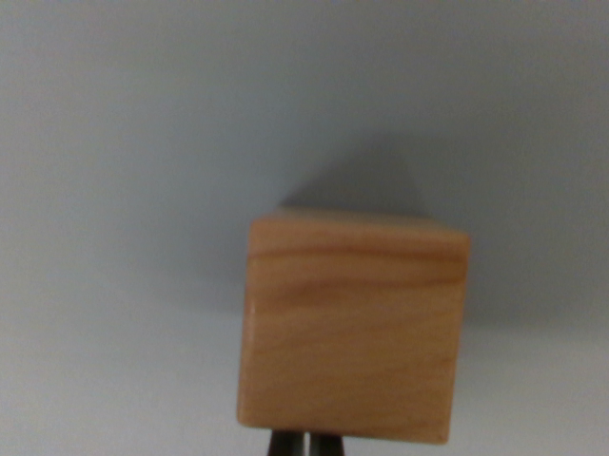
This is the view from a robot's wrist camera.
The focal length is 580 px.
(1) Is pixel (358, 295) nearer to the point the photo was taken from than pixel (161, 279)? Reply YES or NO.
Solution: YES
(2) Which is the closer of the two, pixel (474, 53) or pixel (337, 249)?
Solution: pixel (337, 249)
(3) How much distance lies between pixel (474, 53) and pixel (161, 279), point to point?
Solution: 10.3cm
(4) Estimate how far from the lens pixel (451, 317) is.
Solution: 11.4cm
